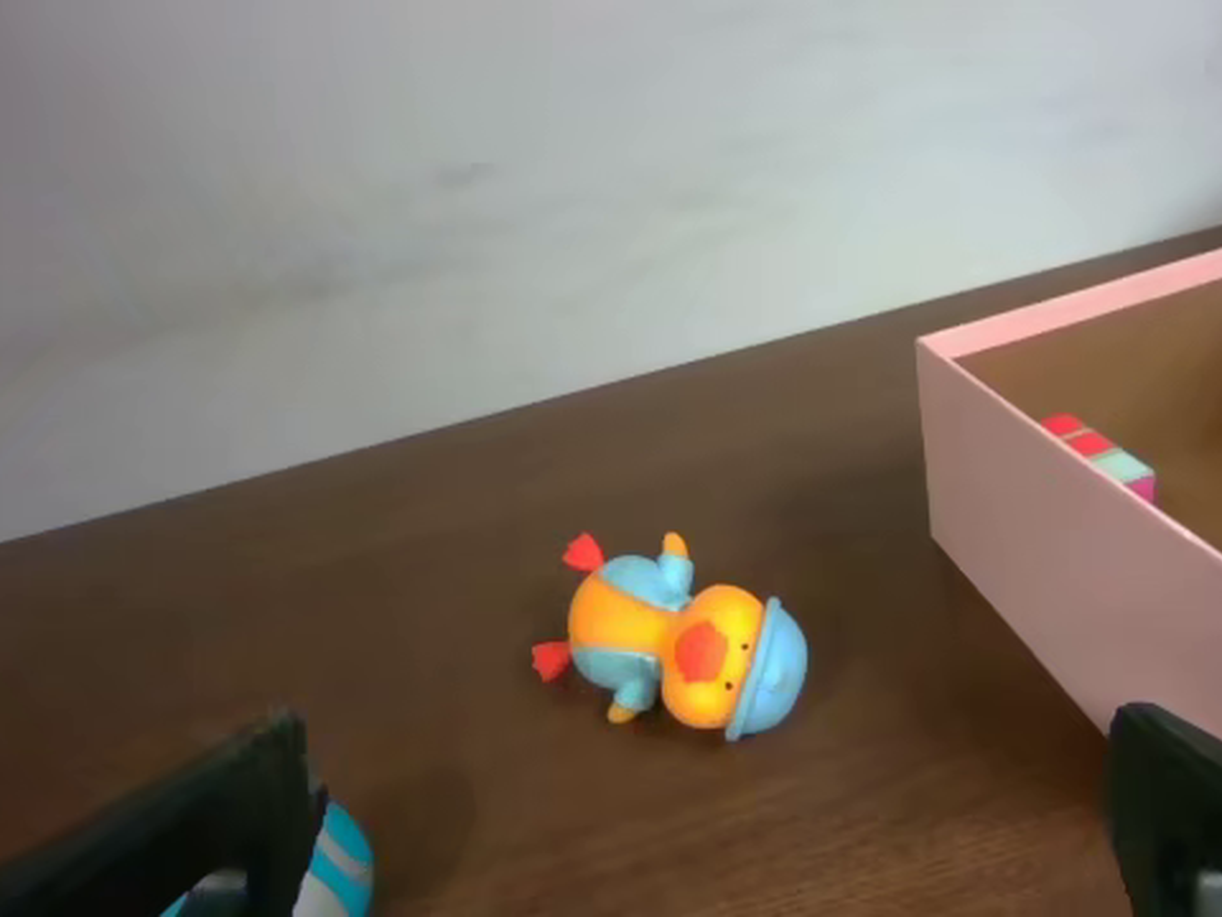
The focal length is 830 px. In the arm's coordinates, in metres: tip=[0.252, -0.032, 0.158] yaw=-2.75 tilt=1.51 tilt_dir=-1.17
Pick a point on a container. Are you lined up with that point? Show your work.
Container: pixel (1123, 574)
Going straight down, the gripper lands: below the picture
Error right in the picture ≈ 0.103 m
Error up in the picture ≈ 0.127 m
Picture right, in the arm's axes = (cos(yaw), sin(yaw)) = (cos(-2.75), sin(-2.75)) = (-0.924, -0.382)
Picture up, in the arm's axes = (-sin(yaw), cos(yaw)) = (0.382, -0.924)
Move = error right * picture right + error up * picture up = 0.103 * (-0.924, -0.382) + 0.127 * (0.382, -0.924) = (-0.047, -0.157) m
Target = tip + move = (0.252, -0.032) + (-0.047, -0.157) = (0.205, -0.189) m
Distance to move = sqrt((-0.047)^2 + (-0.157)^2) = 0.164 m
Lined up (within 0.02 m)? 0.164 >= 0.02, so no
